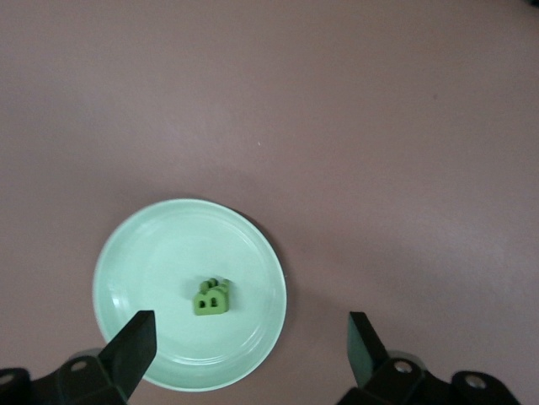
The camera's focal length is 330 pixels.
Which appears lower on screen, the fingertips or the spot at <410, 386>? the spot at <410, 386>
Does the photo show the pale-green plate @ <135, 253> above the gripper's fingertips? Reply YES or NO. YES
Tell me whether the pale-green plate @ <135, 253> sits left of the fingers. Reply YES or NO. YES
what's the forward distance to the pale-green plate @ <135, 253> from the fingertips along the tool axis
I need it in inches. 7.4 in
